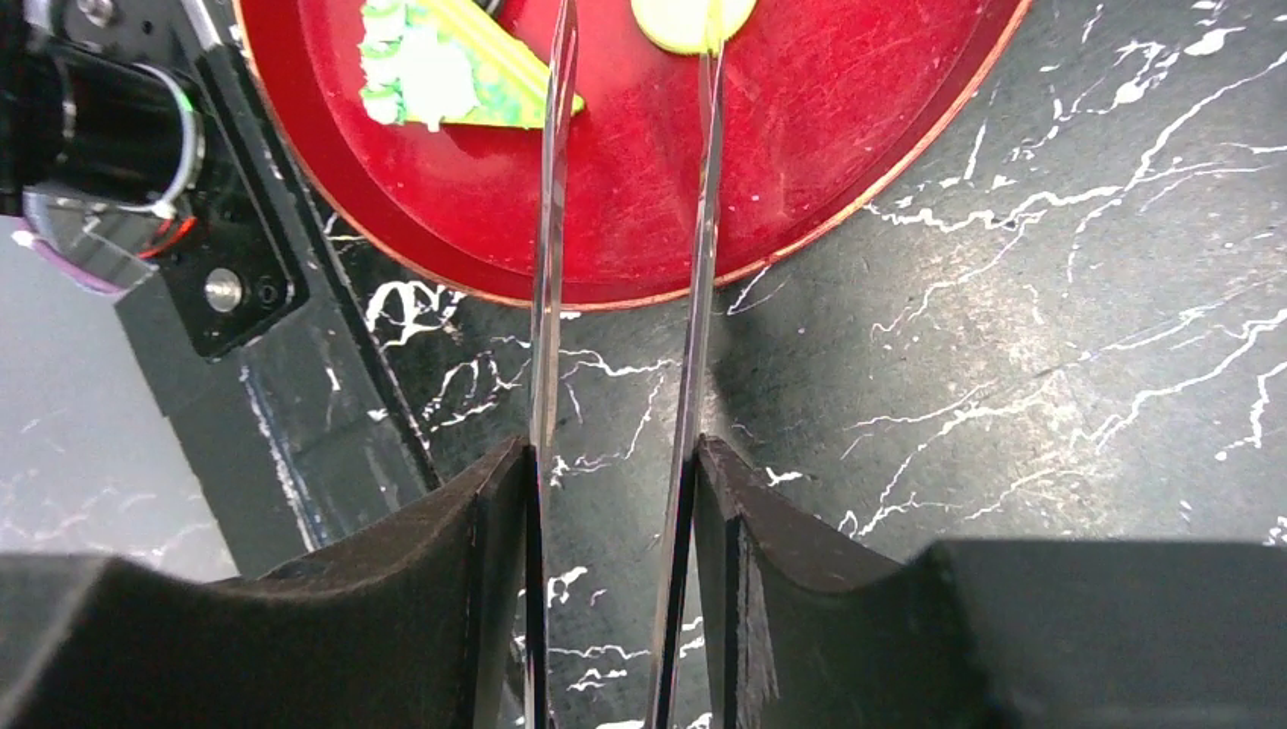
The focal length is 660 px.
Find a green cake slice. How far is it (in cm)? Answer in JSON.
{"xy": [453, 72], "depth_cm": 21.7}
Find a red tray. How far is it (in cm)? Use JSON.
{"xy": [855, 72], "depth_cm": 21.6}
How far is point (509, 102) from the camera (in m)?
0.22
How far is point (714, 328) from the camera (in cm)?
24.2
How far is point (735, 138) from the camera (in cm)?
22.9
